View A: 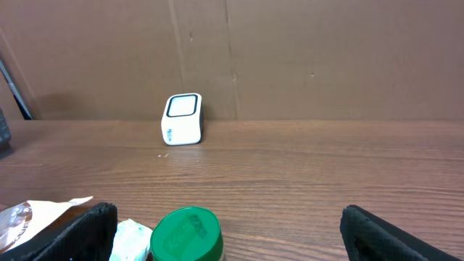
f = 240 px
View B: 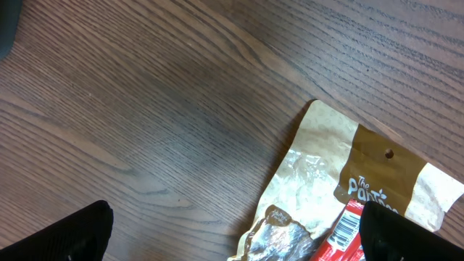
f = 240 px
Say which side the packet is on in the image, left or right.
right
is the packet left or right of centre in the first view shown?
left
